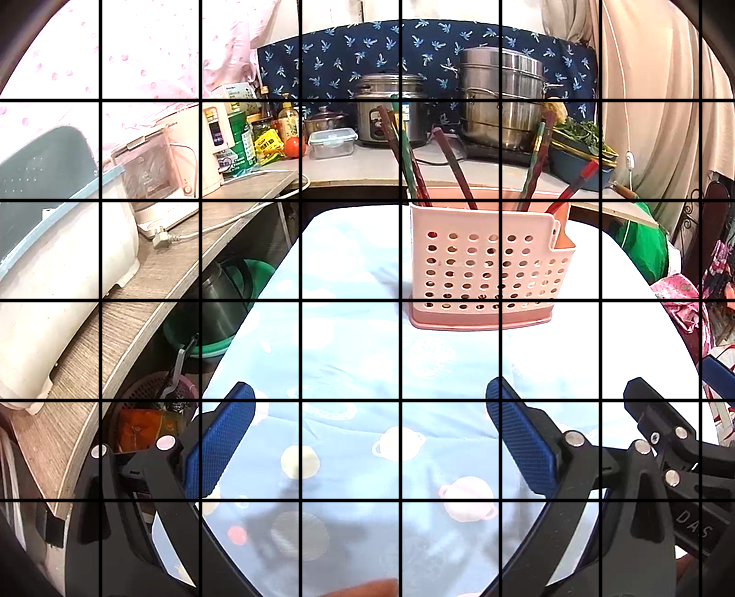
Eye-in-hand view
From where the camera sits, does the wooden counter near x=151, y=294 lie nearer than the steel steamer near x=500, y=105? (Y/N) Y
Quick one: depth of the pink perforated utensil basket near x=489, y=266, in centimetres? 25.7
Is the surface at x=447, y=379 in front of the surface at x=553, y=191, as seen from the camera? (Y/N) Y
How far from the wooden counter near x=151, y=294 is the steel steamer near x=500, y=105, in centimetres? 89.5
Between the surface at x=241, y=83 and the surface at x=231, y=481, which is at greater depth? surface at x=241, y=83
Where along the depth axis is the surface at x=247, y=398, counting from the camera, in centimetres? 10.0
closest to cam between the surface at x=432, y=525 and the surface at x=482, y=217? surface at x=432, y=525
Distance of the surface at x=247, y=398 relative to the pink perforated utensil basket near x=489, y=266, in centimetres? 23.9
